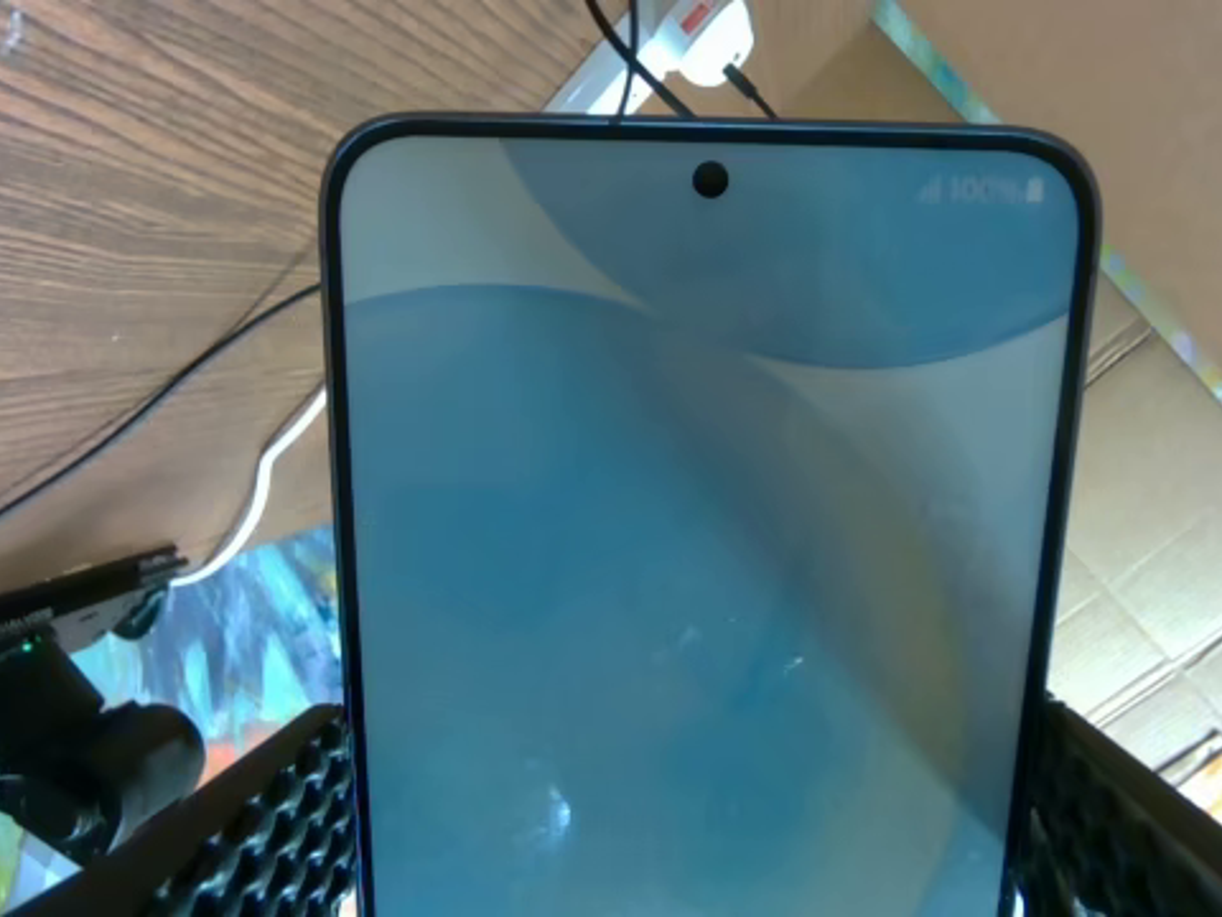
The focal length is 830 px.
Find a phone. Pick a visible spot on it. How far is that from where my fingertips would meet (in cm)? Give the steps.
Where the fingertips would meet: at (655, 752), depth ≈ 9.5 cm
Phone: at (709, 334), depth ≈ 7.9 cm
Ahead = object depth - fingertip depth = 7.9 - 9.5 = -1.6 cm
Right of the fingertips ≈ 0.5 cm
Down from the fingertips ≈ -4.6 cm
Straight-line distance = sqrt(ahead^2 + right^2 + down^2) = sqrt((-1.6)^2 + 0.5^2 + (-4.6)^2) = 4.9 cm
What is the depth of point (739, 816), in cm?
9.0
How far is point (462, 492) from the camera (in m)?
0.083
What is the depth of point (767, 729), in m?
0.088
